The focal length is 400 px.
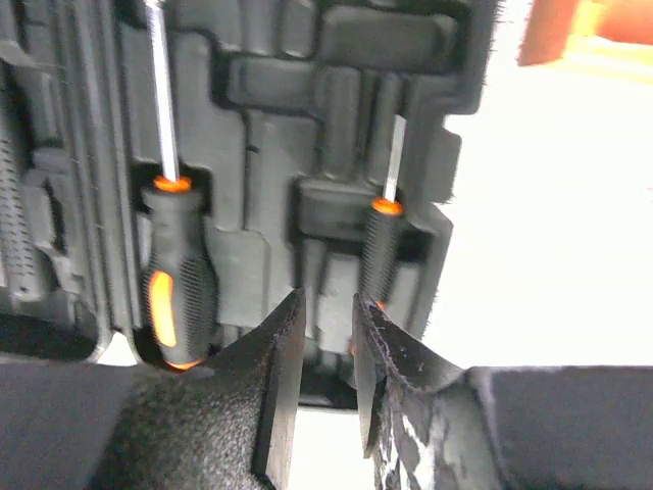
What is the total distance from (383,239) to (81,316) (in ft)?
0.562

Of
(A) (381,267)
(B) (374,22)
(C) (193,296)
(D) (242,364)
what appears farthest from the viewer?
(C) (193,296)

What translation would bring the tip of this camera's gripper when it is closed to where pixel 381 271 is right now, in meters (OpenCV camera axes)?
(0.022, -0.009, 0.022)

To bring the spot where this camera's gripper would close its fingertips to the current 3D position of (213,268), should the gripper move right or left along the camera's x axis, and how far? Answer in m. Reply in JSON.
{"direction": "left", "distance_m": 0.054}

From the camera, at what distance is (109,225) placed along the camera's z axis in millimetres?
182

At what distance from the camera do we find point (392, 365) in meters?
0.079

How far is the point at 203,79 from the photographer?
0.511 feet

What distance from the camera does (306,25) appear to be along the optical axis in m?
0.146

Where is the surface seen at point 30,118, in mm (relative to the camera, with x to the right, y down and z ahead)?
(-127, -55, 167)

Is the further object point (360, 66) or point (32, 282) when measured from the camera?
point (32, 282)

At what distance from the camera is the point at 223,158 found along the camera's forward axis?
0.548ft

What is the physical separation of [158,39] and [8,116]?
7.9cm

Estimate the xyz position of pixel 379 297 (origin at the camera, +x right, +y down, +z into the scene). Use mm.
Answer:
(22, 21, 177)

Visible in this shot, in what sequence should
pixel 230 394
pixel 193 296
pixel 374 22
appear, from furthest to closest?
pixel 193 296 > pixel 374 22 > pixel 230 394

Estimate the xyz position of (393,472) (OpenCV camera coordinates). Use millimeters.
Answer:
(11, 38, 68)

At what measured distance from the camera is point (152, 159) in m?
0.170

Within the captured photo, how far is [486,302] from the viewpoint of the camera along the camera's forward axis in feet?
0.663

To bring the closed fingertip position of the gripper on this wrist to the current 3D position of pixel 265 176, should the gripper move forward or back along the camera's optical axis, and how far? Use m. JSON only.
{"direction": "forward", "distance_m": 0.020}

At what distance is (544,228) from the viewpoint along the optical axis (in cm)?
18.6

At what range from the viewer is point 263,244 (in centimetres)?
17.9

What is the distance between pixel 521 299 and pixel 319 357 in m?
0.105

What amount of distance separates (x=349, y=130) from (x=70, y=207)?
13.0cm

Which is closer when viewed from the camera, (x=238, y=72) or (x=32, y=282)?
(x=238, y=72)

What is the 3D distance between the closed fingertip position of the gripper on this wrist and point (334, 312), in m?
0.036

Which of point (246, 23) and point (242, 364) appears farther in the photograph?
point (246, 23)

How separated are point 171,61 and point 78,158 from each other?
2.38 inches
